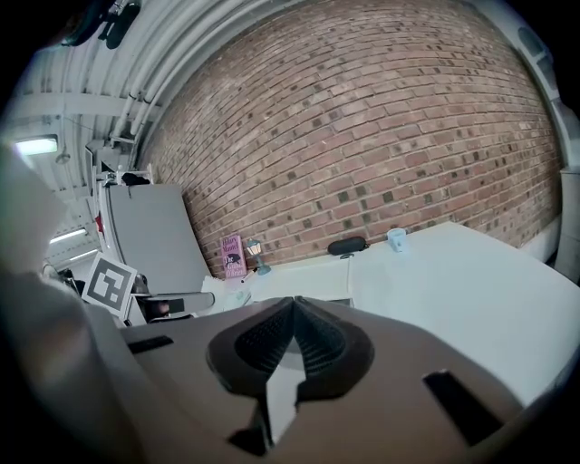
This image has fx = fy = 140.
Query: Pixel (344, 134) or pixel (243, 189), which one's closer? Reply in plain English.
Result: Pixel (344, 134) is closer to the camera.
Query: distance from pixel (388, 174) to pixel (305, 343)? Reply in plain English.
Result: Around 62.2 cm.
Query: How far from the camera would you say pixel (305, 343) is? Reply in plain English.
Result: Pixel (305, 343) sits about 8.5 cm away.
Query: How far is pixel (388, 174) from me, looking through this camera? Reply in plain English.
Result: I'd say 46.7 cm.
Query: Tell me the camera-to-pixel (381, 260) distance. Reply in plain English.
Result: Looks like 39.6 cm.
